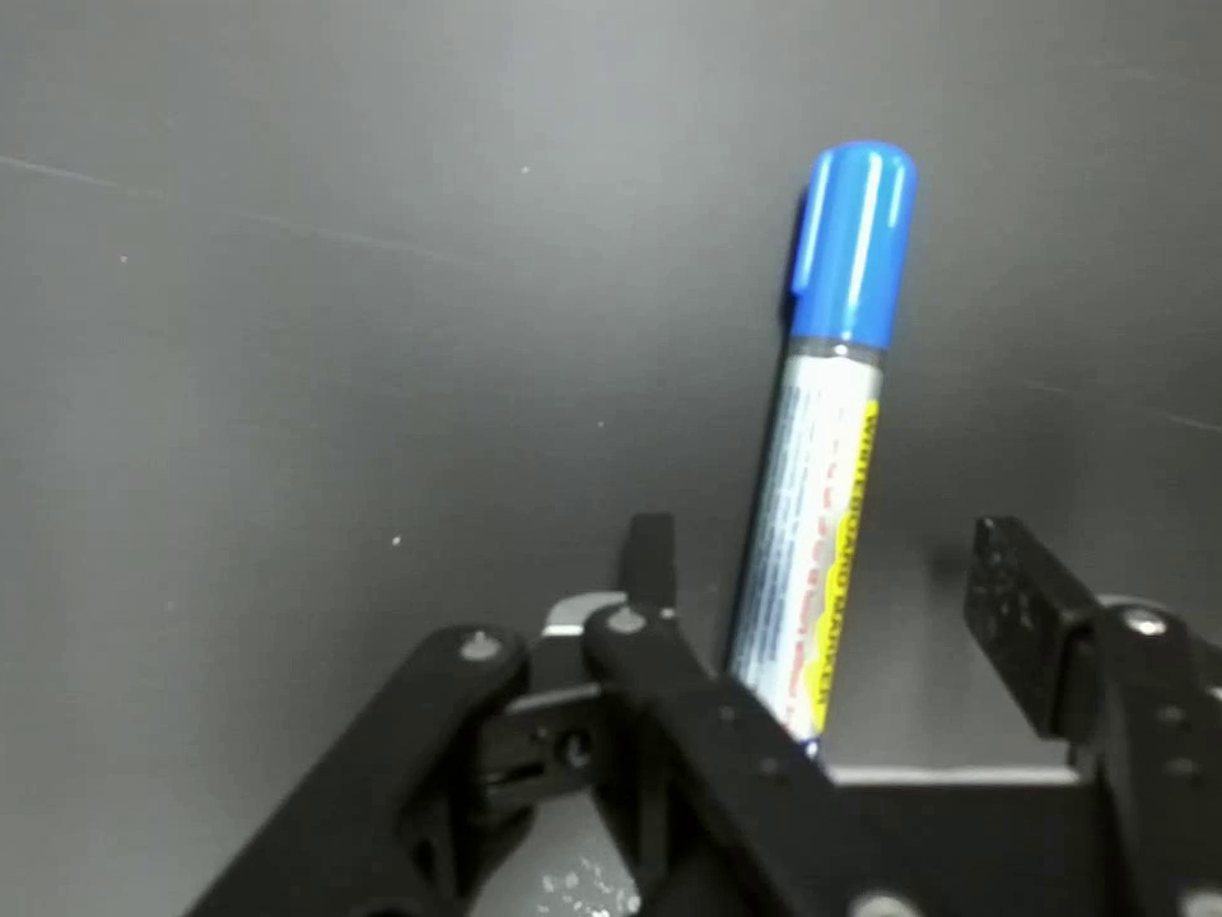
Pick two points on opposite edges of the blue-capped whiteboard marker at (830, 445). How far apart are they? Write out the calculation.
Actual span ≈ 1.9 cm
Opposite edges: (768, 435), (871, 453)
Span in the image = √((871 − 768)² + (453 − 435)²) = 105 px
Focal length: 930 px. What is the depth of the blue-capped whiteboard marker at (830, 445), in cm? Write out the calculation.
Distance = focal length × actual span ÷ span in the image = 930 × 1.9 ÷ 105 = 16.8 cm
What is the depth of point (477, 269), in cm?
17.4
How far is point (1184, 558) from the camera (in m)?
0.190
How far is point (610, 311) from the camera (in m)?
0.177
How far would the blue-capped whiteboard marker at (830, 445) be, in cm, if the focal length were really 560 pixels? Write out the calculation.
Distance = focal length × actual span ÷ span in the image = 560 × 1.9 ÷ 105 = 10.1 cm
